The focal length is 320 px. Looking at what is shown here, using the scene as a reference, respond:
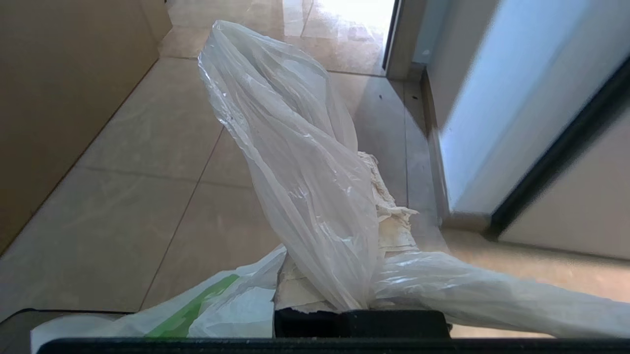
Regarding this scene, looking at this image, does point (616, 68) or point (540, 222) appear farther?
point (540, 222)

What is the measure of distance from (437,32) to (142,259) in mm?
1164

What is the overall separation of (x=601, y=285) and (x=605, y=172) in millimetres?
374

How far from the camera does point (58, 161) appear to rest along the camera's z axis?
91.0cm

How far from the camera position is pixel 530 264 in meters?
0.796

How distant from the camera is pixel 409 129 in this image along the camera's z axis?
1.094 meters

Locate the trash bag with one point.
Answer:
(305, 167)

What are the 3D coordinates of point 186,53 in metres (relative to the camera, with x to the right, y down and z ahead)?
(-0.554, -0.533, 1.359)

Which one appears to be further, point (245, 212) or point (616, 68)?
point (245, 212)

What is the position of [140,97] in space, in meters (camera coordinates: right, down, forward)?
(-0.653, -0.299, 1.175)

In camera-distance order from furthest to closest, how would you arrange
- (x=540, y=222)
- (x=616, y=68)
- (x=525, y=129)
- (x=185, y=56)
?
(x=185, y=56) > (x=540, y=222) > (x=525, y=129) > (x=616, y=68)

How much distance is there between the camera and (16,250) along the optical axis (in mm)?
798

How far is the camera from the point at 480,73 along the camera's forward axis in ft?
2.399

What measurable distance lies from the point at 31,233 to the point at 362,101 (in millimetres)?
1074

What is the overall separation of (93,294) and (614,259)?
128.7 cm

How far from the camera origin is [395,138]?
1066mm

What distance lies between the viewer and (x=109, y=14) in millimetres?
1036

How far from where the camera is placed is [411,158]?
3.324ft
